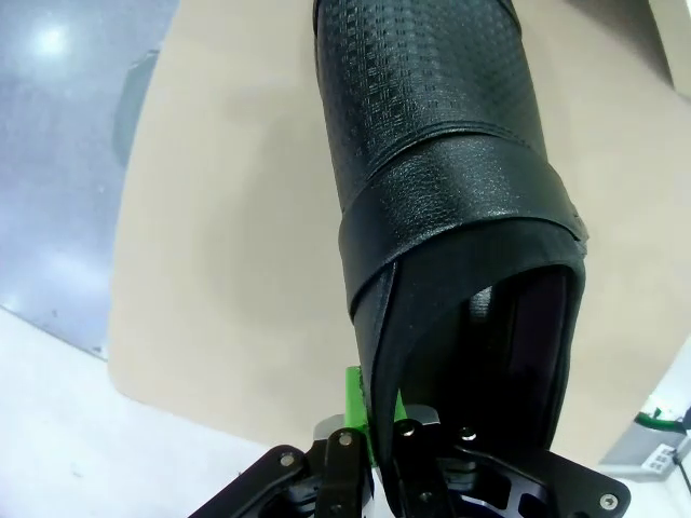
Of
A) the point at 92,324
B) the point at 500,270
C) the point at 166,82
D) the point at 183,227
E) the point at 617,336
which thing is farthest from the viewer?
the point at 92,324

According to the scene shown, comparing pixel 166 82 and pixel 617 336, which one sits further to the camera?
pixel 617 336

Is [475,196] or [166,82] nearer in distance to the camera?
[475,196]

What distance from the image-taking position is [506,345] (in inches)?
4.63

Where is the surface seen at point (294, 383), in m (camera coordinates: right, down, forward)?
(-0.047, 0.104, 0.333)

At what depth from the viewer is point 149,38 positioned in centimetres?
97.6

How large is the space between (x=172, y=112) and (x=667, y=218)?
1.440 feet

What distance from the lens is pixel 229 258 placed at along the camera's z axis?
28.9 cm

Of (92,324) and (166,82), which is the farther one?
(92,324)

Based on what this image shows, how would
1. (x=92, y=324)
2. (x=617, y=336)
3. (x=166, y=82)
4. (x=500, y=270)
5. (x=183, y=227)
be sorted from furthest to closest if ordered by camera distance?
(x=92, y=324), (x=617, y=336), (x=183, y=227), (x=166, y=82), (x=500, y=270)

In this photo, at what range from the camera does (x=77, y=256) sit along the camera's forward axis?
49.32 inches

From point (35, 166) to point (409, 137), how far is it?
1.616m

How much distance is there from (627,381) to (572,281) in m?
0.390

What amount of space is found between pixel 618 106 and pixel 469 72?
0.843 ft

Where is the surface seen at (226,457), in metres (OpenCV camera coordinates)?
(-0.553, 0.869, 1.579)

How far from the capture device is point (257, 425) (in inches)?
13.85

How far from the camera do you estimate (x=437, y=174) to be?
0.276 ft

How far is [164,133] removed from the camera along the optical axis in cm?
25.3

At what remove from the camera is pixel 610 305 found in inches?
12.44

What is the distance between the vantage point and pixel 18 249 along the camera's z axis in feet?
4.066

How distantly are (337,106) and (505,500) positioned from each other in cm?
11.6

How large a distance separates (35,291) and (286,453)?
1.806m

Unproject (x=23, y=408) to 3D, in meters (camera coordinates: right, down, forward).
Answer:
(-1.794, 0.789, 1.521)
